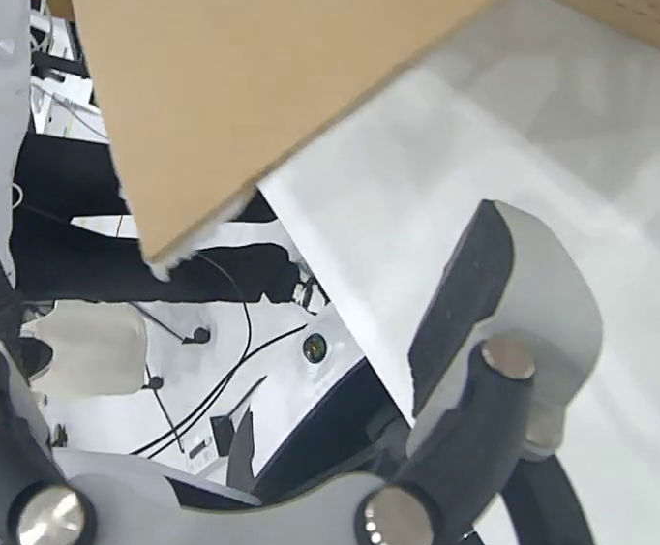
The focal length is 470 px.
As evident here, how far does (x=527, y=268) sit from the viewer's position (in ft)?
0.296

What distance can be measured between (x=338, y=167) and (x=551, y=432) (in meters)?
0.321

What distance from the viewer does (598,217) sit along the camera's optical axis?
249mm

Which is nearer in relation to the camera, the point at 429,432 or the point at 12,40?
the point at 429,432

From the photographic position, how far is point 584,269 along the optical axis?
255 millimetres

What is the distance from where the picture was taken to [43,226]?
85.1 centimetres

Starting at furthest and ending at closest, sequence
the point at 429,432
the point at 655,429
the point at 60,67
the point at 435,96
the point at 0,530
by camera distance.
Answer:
the point at 60,67 → the point at 435,96 → the point at 655,429 → the point at 429,432 → the point at 0,530

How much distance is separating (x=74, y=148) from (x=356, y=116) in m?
0.788

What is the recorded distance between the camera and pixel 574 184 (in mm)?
257

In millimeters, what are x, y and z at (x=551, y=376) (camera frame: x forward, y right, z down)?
(90, 37, 17)

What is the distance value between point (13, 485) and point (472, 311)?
77mm

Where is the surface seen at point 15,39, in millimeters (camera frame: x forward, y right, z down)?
(357, -289, -207)

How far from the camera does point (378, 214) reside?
358 millimetres

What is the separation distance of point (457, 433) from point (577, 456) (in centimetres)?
22.2

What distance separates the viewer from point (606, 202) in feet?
0.810

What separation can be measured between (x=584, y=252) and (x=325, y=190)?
0.661ft

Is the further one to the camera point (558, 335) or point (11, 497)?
point (558, 335)

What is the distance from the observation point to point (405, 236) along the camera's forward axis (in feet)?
1.121

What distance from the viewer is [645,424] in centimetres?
24.2

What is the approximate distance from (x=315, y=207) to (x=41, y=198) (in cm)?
74.2

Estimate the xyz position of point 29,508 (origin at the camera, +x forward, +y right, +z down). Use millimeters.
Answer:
(54, -35, 28)

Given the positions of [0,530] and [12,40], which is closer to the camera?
[0,530]

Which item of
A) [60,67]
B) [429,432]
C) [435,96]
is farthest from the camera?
[60,67]
